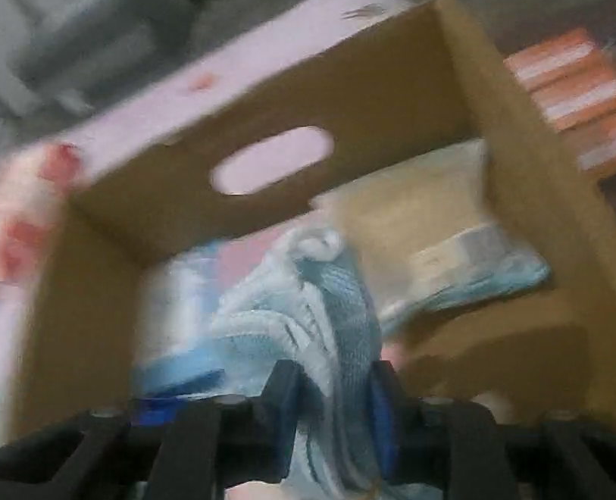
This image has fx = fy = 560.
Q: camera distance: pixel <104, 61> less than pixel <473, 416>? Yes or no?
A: no
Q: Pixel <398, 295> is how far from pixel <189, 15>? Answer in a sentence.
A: Between pixel <189, 15> and pixel <398, 295>, the distance is 223.2 cm.
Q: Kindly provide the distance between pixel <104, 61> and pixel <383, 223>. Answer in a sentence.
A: Taking depth into account, pixel <104, 61> and pixel <383, 223> are 187.3 cm apart.
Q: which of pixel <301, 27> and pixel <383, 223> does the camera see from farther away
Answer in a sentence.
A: Of pixel <301, 27> and pixel <383, 223>, the more distant from the viewpoint is pixel <301, 27>.
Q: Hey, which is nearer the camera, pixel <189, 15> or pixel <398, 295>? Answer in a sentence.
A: Between pixel <398, 295> and pixel <189, 15>, the nearer to the camera turns out to be pixel <398, 295>.
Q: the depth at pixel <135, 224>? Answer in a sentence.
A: In this image, the depth of pixel <135, 224> is roughly 39.2 cm.
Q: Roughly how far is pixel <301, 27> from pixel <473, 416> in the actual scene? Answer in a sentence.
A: The distance from pixel <301, 27> to pixel <473, 416> is 59.9 cm.
